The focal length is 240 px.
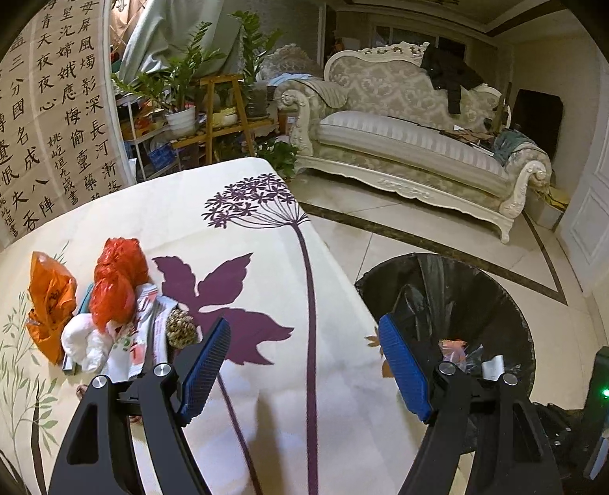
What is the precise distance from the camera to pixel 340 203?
1.46 metres

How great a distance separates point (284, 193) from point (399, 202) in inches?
55.65

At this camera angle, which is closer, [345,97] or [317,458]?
[317,458]

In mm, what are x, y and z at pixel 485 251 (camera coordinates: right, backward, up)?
(1118, -1195, -11)

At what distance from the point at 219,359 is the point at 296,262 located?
11.7 centimetres

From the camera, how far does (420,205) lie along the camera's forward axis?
59.22 inches

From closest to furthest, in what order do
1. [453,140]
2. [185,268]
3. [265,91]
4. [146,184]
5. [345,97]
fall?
[185,268]
[146,184]
[265,91]
[453,140]
[345,97]

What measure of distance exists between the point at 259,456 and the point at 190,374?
73mm

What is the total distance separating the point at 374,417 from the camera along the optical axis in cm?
11.0

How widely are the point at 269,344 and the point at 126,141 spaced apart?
4.329 ft

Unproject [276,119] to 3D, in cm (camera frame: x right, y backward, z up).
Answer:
(-30.5, -242.9, 143.4)

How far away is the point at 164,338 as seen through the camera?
0.436ft

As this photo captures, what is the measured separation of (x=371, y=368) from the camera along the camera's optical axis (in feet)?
0.44

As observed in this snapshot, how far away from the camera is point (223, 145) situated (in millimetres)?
1194

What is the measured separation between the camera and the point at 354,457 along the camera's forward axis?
0.09 meters

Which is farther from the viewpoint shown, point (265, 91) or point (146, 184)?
point (265, 91)

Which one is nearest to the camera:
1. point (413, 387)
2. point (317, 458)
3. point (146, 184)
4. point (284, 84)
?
point (413, 387)

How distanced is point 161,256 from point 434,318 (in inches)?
14.37

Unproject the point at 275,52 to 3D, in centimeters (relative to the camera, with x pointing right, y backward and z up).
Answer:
(-38.4, -245.1, 262.7)

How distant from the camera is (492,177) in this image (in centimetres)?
107.6

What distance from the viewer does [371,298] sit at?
306mm

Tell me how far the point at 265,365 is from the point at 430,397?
0.10 m
